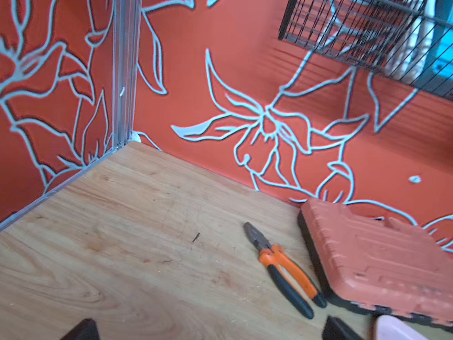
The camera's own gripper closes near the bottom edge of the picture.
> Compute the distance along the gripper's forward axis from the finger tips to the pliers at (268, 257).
Approximately 22.1 cm.
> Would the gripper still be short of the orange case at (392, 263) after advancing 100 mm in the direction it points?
yes
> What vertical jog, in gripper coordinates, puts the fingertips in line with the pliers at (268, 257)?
It's 15.0 cm down in the gripper's frame.
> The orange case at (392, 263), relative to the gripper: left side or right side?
right
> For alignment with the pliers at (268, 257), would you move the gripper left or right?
Right, as far as I can tell.
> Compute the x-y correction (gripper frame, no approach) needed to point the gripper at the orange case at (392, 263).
It's 29.0 cm right and 16.0 cm down.
